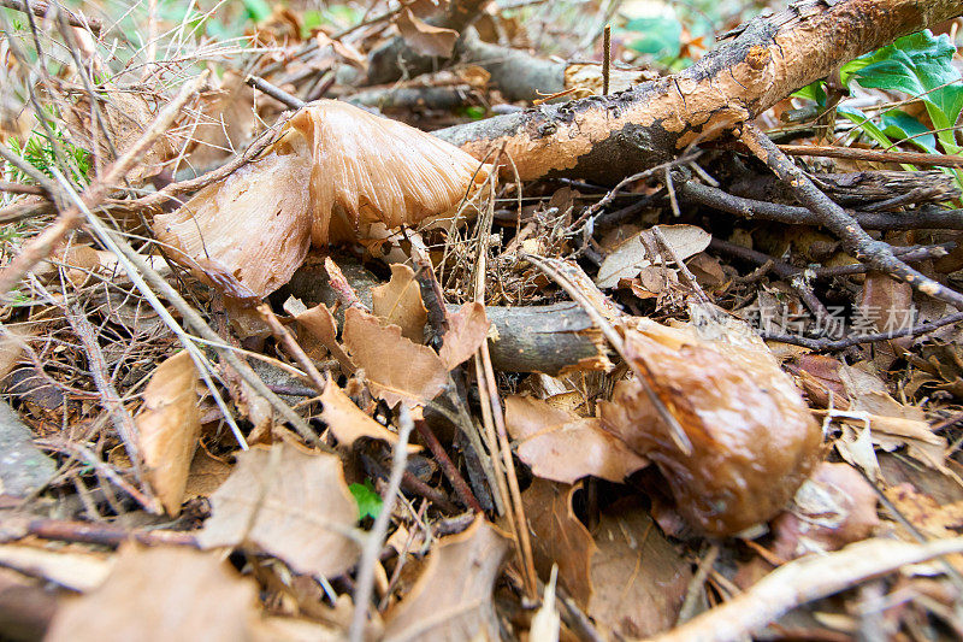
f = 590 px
Would you mind estimating how wide the curled dead leaf seen at (170, 428) is (m)? Reply in plain English. -> To fit around the curled dead leaf seen at (170, 428), the fingers should spread 0.013 meters.
What is the true length of the curled dead leaf seen at (170, 428), not its size in pixels (m)? Reply in plain English. -> At its longest, the curled dead leaf seen at (170, 428) measures roughly 0.034 meters.
Can you estimate how far the thin twig seen at (194, 323) is from the brown mushroom cap seen at (315, 196) (m)? Reply in plain English. -> A straight line from the brown mushroom cap seen at (315, 196) to the thin twig seen at (194, 323) would be 0.045 meters long.
